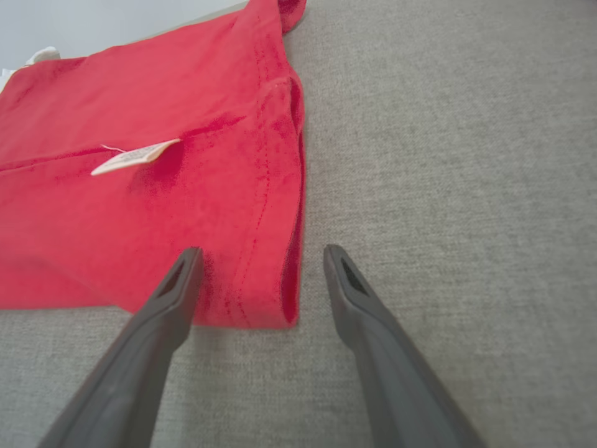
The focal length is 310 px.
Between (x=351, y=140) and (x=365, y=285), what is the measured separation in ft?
0.22

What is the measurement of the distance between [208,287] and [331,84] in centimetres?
11.7

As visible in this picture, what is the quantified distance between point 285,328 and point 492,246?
0.07 m

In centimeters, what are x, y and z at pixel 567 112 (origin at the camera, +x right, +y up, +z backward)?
(10.1, 4.2, -12.0)

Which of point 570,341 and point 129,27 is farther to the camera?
point 129,27

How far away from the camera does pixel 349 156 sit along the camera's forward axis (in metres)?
0.13

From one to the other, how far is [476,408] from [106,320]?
12.8cm

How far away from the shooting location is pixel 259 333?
0.316ft

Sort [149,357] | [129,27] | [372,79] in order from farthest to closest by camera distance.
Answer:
[129,27], [372,79], [149,357]

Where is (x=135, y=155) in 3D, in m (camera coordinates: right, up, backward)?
(-0.075, 0.032, -0.138)

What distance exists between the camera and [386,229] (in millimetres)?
105

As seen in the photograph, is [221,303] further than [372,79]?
No

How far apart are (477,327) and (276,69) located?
15.0 cm

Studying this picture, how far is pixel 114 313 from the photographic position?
116mm

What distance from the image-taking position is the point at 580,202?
99 mm

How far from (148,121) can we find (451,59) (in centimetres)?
16.4

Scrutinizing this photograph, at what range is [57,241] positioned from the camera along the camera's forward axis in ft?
0.45

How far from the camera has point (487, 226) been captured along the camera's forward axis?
100 mm

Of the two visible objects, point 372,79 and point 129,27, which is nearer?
point 372,79

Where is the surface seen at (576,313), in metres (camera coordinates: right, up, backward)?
(0.074, -0.024, -0.082)

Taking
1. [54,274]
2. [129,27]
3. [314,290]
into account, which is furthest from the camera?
[129,27]

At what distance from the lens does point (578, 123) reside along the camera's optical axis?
116 mm

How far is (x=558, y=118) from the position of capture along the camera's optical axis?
0.391ft
